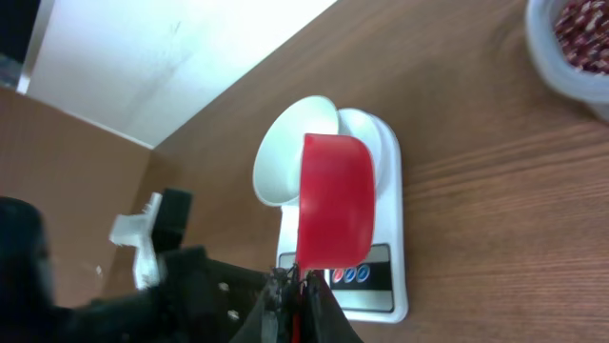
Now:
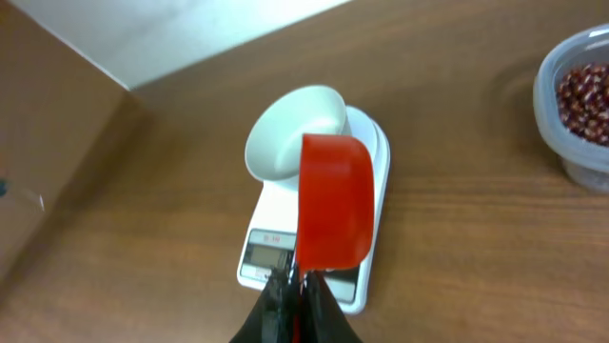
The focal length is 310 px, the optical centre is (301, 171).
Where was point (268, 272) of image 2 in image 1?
hidden
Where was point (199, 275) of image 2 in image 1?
hidden
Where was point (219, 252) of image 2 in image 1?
hidden
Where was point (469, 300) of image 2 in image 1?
[520, 283]
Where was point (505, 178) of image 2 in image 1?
[527, 139]
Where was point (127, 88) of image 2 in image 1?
[151, 147]
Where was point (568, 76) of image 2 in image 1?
[564, 11]
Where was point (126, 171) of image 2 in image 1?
hidden
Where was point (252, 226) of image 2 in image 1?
[280, 251]
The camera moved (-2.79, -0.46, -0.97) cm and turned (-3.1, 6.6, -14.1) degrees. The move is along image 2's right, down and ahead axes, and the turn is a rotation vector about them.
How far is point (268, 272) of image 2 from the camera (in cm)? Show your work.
In image 1: hidden, so can't triangulate
Depth by eye ≈ 32.9 cm
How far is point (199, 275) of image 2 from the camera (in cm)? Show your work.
In image 1: hidden, so can't triangulate
Depth by eye ≈ 40.2 cm
